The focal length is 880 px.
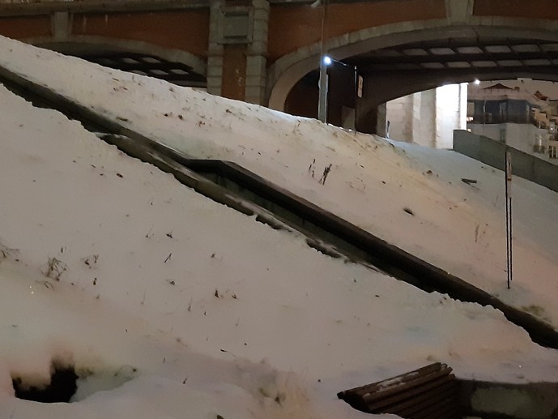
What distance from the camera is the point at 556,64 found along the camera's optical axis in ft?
125

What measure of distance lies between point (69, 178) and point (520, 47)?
1137 inches

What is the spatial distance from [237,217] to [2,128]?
10.4 ft

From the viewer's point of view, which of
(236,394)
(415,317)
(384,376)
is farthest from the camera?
(415,317)

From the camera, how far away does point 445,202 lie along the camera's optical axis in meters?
21.0

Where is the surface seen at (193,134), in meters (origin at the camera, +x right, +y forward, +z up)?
(-1.53, 15.69, 1.34)

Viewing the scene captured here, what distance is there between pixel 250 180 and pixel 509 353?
4.86 meters

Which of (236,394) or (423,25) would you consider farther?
(423,25)

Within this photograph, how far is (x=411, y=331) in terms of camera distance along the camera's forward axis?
31.1ft

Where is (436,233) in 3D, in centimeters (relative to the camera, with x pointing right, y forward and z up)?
(282, 1605, -40)

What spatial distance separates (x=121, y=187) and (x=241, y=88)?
916 inches

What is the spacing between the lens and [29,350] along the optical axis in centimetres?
501

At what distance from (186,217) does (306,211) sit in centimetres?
273

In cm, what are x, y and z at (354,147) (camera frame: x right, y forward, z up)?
(190, 2226, 157)

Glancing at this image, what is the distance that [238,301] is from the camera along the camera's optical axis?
8.51 m

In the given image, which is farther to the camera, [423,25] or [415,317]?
[423,25]

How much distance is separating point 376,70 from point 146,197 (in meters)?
32.6

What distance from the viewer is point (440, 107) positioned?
65627 millimetres

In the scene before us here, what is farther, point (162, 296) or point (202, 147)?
point (202, 147)

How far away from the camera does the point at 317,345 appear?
8.06 meters

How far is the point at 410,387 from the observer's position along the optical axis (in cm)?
681

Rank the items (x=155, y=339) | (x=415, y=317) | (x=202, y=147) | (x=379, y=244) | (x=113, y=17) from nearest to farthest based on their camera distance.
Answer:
(x=155, y=339)
(x=415, y=317)
(x=379, y=244)
(x=202, y=147)
(x=113, y=17)

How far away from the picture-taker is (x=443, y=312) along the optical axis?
10.4 metres
